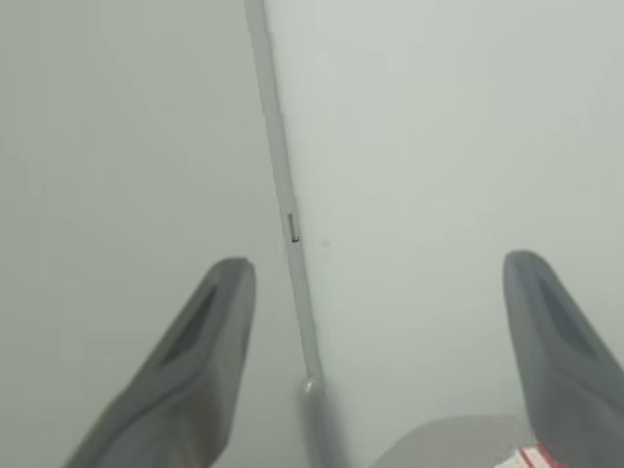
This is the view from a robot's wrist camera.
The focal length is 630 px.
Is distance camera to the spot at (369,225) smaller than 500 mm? No
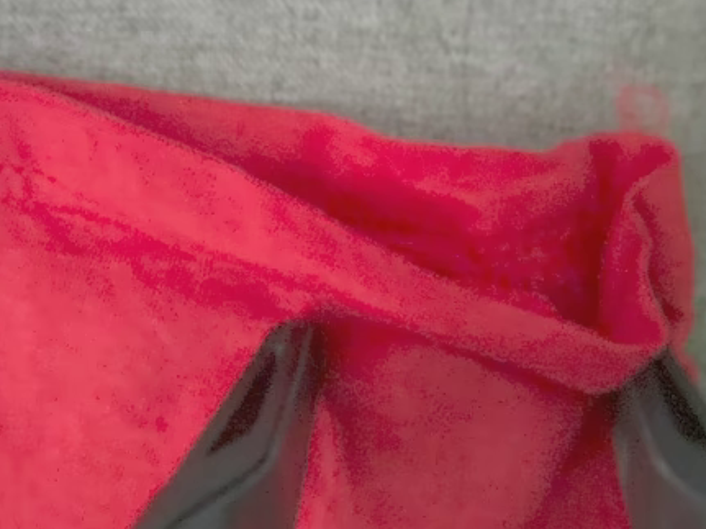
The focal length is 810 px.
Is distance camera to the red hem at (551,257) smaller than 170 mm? Yes
